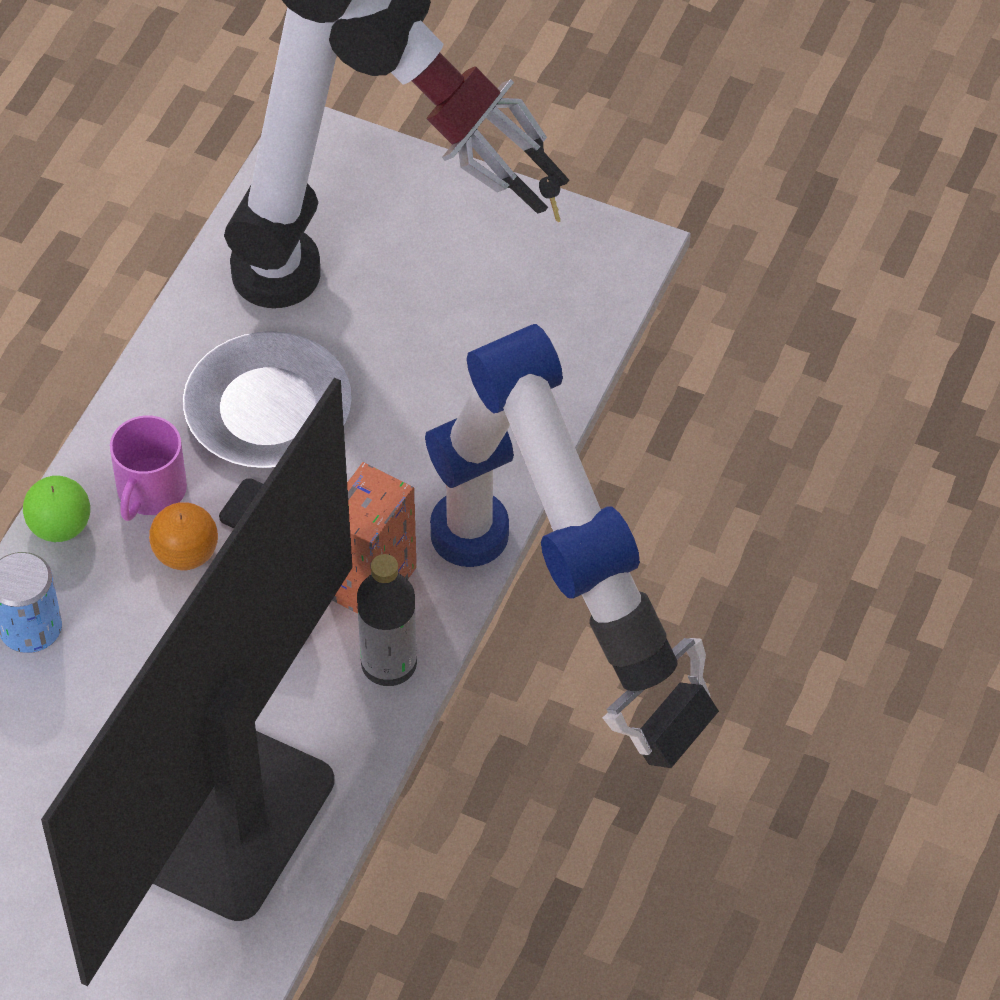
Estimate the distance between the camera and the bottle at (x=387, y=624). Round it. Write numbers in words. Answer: Eleven feet
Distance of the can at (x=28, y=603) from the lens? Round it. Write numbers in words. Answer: Twelve feet
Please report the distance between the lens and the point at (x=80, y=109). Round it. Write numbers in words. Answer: Seventeen feet
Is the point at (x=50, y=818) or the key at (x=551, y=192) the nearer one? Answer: The point at (x=50, y=818)
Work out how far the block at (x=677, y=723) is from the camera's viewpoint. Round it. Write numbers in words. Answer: Eleven feet
